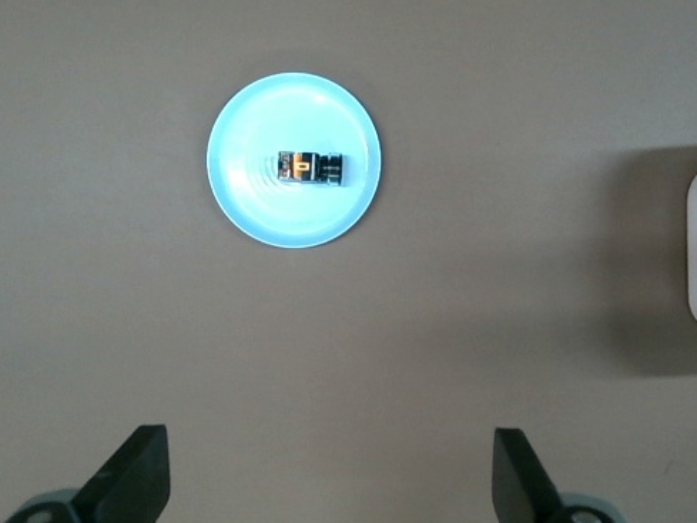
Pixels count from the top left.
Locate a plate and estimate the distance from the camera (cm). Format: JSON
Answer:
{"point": [247, 194], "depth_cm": 60.3}
